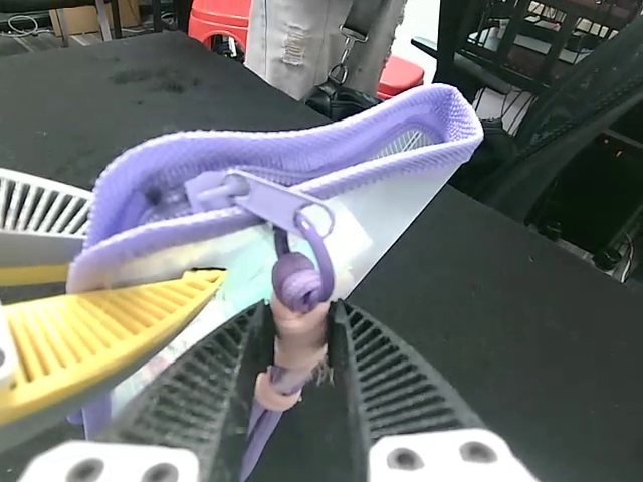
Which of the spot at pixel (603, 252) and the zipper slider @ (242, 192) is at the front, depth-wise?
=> The zipper slider @ (242, 192)
